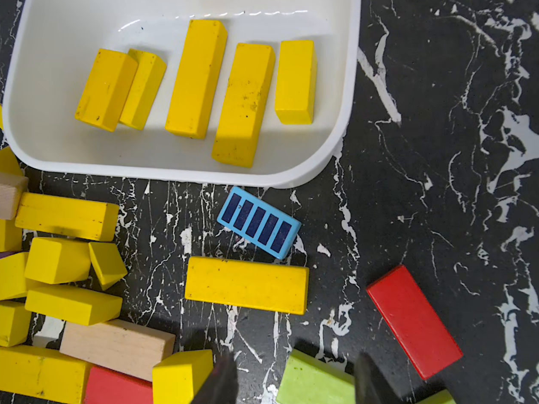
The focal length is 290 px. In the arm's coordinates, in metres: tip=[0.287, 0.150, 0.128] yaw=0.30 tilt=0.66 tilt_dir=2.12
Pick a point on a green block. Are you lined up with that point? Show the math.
Green block: at (315, 388)
Spot straight below the gripper: (328, 308)
Offset right in the picture ≈ -0.008 m
Offset up in the picture ≈ -0.045 m
Picture right, in the arm's axes = (cos(yaw), sin(yaw)) = (cos(0.30), sin(0.30)) = (0.955, 0.296)
Picture up, in the arm's axes = (-sin(yaw), cos(yaw)) = (-0.296, 0.955)
Move = offset right * picture right + offset up * picture up = -0.008 * (0.955, 0.296) + (-0.045) * (-0.296, 0.955) = (0.006, -0.045) m
New position = tip + move = (0.287, 0.150) + (0.006, -0.045) = (0.293, 0.105) m
Length of the move = sqrt(0.006^2 + (-0.045)^2) = 0.045 m
Lined up (within 0.02 m)? 0.045 >= 0.02, so no
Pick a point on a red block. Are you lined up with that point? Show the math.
Red block: at (414, 322)
Spot straight below the gripper: (328, 308)
Offset right in the picture ≈ 0.055 m
Offset up in the picture ≈ -0.004 m
Picture right, in the arm's axes = (cos(yaw), sin(yaw)) = (cos(0.30), sin(0.30)) = (0.955, 0.296)
Picture up, in the arm's axes = (-sin(yaw), cos(yaw)) = (-0.296, 0.955)
Move = offset right * picture right + offset up * picture up = 0.055 * (0.955, 0.296) + (-0.004) * (-0.296, 0.955) = (0.054, 0.012) m
New position = tip + move = (0.287, 0.150) + (0.054, 0.012) = (0.341, 0.162) m
Length of the move = sqrt(0.054^2 + 0.012^2) = 0.055 m
Lined up (within 0.02 m)? 0.055 >= 0.02, so no
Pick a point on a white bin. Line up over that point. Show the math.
White bin: at (45, 77)
Spot straight below the gripper: (328, 308)
Offset right in the picture ≈ -0.212 m
Offset up in the picture ≈ 0.162 m
Picture right, in the arm's axes = (cos(yaw), sin(yaw)) = (cos(0.30), sin(0.30)) = (0.955, 0.296)
Picture up, in the arm's axes = (-sin(yaw), cos(yaw)) = (-0.296, 0.955)
Move = offset right * picture right + offset up * picture up = -0.212 * (0.955, 0.296) + 0.162 * (-0.296, 0.955) = (-0.250, 0.092) m
New position = tip + move = (0.287, 0.150) + (-0.250, 0.092) = (0.037, 0.242) m
Length of the move = sqrt((-0.250)^2 + 0.092^2) = 0.266 m
Lined up to begin with (within 0.02 m)? 0.266 >= 0.02, so no
